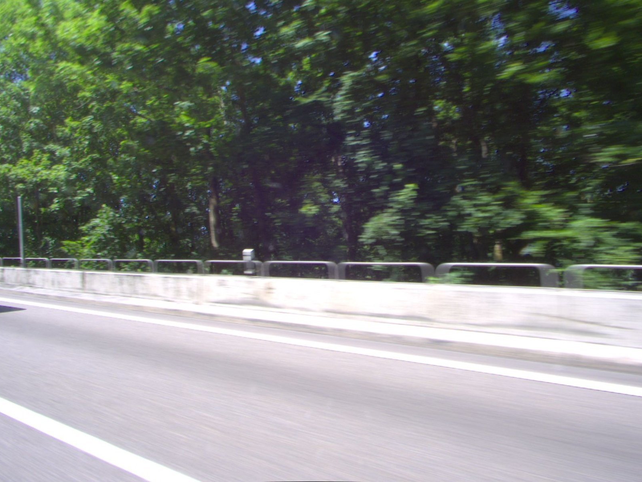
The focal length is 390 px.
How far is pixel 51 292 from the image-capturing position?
44.1 feet

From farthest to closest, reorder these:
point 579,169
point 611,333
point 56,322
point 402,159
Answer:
point 579,169, point 402,159, point 56,322, point 611,333

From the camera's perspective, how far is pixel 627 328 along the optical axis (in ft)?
18.5

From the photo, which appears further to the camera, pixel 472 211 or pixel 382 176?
pixel 382 176

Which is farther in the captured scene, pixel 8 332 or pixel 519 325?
pixel 8 332

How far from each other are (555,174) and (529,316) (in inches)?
459

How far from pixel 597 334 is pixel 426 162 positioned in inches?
270

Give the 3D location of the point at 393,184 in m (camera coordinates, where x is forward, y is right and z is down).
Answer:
(12.54, 2.26, -1.70)

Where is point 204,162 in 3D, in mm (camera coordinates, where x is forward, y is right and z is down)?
(17159, -5083, -3279)

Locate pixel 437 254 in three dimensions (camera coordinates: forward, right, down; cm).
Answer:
(2840, 830, 89)

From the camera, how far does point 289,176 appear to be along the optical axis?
1571 cm

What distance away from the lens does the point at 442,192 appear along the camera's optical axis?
12.6 metres

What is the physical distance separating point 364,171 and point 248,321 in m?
6.38

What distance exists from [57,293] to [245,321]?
28.7ft

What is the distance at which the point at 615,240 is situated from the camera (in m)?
9.21

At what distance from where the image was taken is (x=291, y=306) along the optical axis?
28.3 ft

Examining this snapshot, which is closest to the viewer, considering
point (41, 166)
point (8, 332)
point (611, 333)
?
point (611, 333)

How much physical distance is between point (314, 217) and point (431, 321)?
7.27 metres

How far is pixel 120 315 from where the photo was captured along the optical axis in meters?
9.56

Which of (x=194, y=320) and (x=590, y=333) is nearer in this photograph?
(x=590, y=333)

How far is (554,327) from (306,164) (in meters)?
12.5

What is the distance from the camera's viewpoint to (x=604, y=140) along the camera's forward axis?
33.1 feet

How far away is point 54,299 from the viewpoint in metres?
12.7
